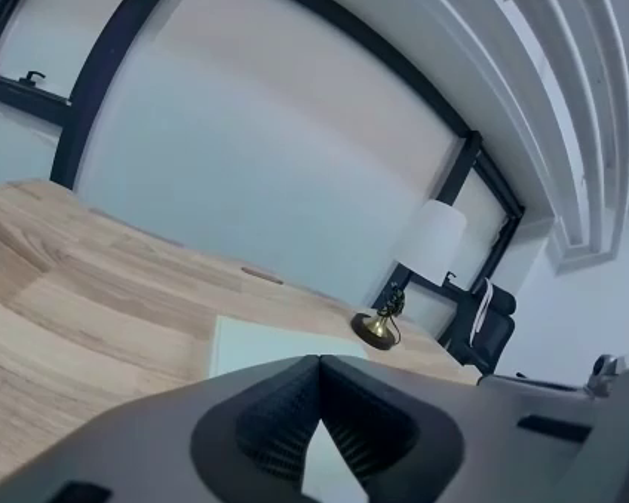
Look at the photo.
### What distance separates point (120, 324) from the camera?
21.8 cm

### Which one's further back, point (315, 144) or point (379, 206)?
Point (379, 206)

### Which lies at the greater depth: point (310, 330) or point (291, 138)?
Point (291, 138)

